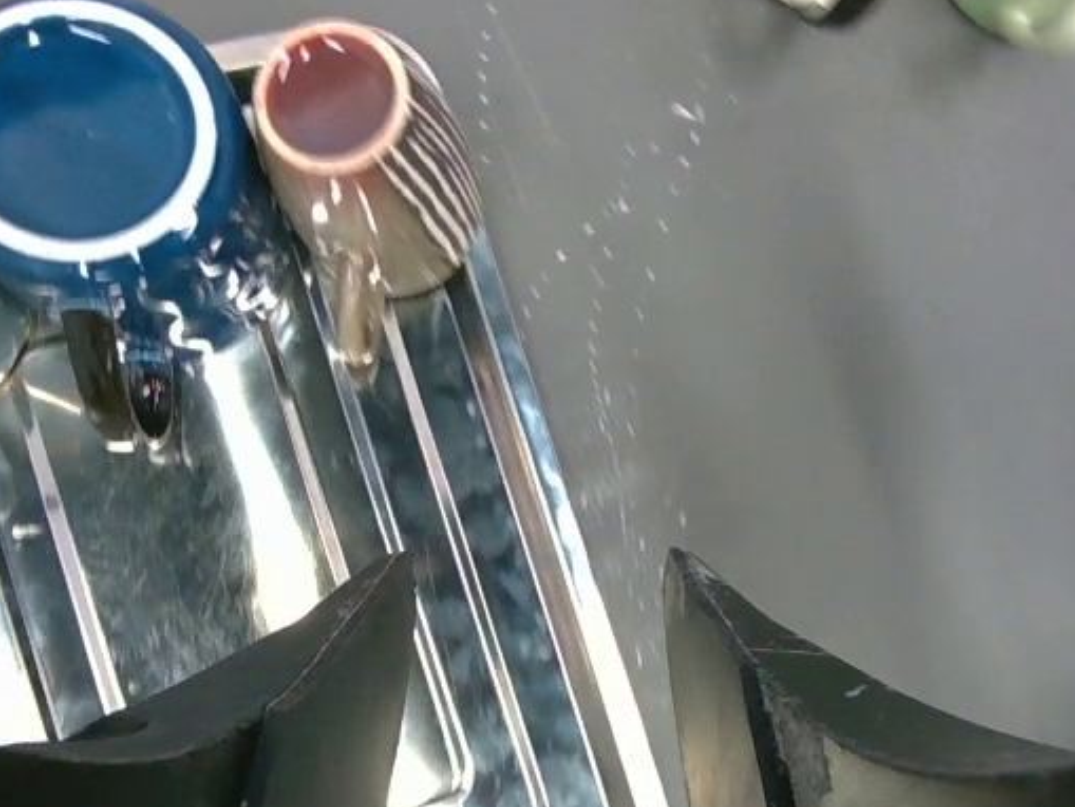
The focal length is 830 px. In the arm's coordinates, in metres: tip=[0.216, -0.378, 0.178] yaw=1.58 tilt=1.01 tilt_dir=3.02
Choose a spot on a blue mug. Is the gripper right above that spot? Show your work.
Blue mug: at (85, 159)
Going straight down, the gripper lands at: (453, 574)
Error right in the image: about -0.105 m
Error up in the image: about 0.107 m
Image right, in the arm's axes = (cos(yaw), sin(yaw)) = (cos(1.58), sin(1.58)) = (-0.009, 1.000)
Image up, in the arm's axes = (-sin(yaw), cos(yaw)) = (-1.000, -0.009)
Move = error right * image right + error up * image up = -0.105 * (-0.009, 1.000) + 0.107 * (-1.000, -0.009) = (-0.106, -0.106) m
New position = tip + move = (0.216, -0.378) + (-0.106, -0.106) = (0.110, -0.484) m
Length of the move = sqrt((-0.106)^2 + (-0.106)^2) = 0.150 m
Lined up (within 0.02 m)? 0.150 >= 0.02, so no
